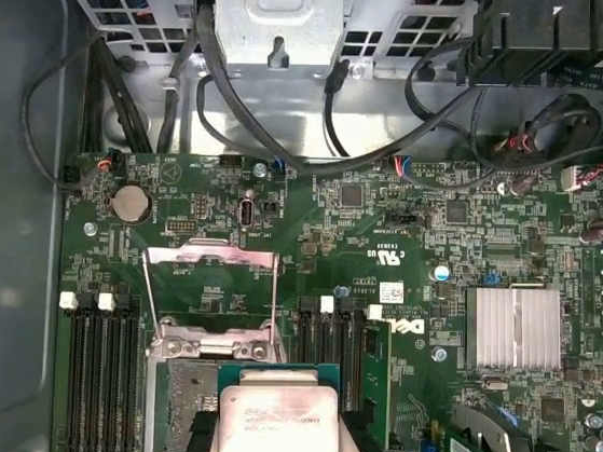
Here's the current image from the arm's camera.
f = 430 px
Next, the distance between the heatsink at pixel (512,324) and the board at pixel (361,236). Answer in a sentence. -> The direct distance between the heatsink at pixel (512,324) and the board at pixel (361,236) works out to 8.9cm.
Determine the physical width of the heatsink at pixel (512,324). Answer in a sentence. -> The span of the heatsink at pixel (512,324) from edge to edge is 4.6cm.
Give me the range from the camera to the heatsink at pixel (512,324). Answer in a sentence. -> The heatsink at pixel (512,324) appears at a camera distance of 21.9cm.
